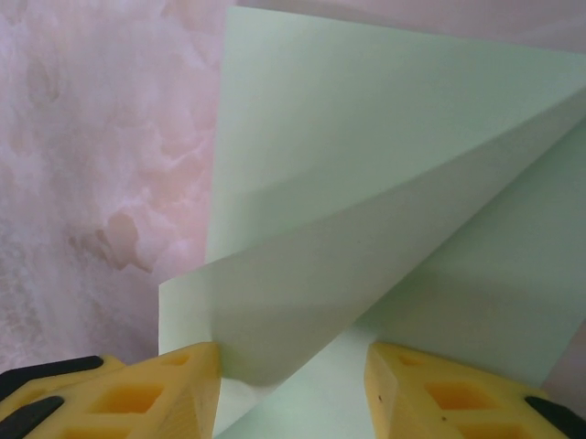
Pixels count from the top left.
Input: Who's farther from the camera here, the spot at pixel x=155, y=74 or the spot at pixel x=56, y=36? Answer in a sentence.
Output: Out of the spot at pixel x=155, y=74 and the spot at pixel x=56, y=36, the one further from the camera is the spot at pixel x=56, y=36.
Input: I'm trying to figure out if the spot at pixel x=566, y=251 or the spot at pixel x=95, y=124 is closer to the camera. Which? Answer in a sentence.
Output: For the spot at pixel x=566, y=251 versus the spot at pixel x=95, y=124, closer to the camera is the spot at pixel x=566, y=251.
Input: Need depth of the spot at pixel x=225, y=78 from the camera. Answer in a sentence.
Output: In this image, the depth of the spot at pixel x=225, y=78 is roughly 10.3 cm.
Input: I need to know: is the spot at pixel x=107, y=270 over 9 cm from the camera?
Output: Yes.
